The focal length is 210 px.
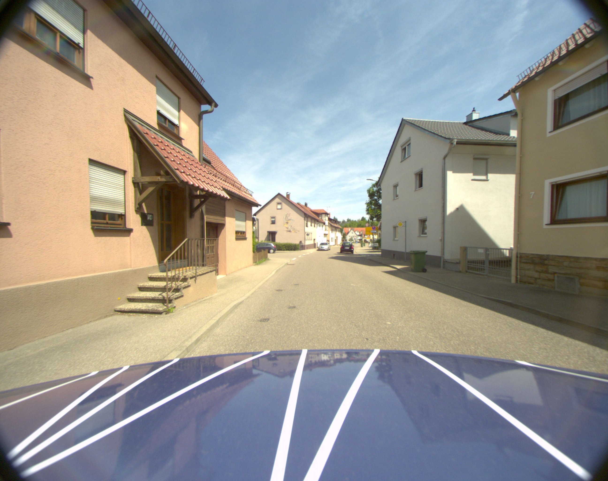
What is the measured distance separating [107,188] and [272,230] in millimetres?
32739

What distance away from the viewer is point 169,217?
603 cm

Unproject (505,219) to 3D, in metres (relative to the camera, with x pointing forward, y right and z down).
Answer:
(11.39, 10.71, -1.26)

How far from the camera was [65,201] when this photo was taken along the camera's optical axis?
344 centimetres

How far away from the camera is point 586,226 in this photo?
5.81m

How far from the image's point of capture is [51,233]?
327 cm

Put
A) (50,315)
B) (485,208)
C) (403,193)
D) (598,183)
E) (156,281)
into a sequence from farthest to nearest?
(403,193)
(485,208)
(598,183)
(156,281)
(50,315)

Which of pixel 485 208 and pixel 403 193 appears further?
pixel 403 193

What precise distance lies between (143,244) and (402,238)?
1515cm

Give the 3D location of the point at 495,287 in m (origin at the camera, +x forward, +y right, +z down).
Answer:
(8.05, 7.19, 1.66)

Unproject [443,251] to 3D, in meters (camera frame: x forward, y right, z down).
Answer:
(11.14, 7.23, 0.47)

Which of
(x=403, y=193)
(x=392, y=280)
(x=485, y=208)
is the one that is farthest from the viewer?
(x=403, y=193)

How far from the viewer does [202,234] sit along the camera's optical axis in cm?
699

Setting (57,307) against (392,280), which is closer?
(57,307)

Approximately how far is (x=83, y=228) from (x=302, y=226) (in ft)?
106

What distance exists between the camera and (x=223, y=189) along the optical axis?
830 centimetres

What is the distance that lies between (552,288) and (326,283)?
691 cm

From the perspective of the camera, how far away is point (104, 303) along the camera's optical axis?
3982 millimetres

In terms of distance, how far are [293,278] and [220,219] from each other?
3.95 meters

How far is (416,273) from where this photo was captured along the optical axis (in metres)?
10.4

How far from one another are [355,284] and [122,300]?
6.93 metres

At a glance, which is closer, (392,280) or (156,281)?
(156,281)

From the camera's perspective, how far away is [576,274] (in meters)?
5.86
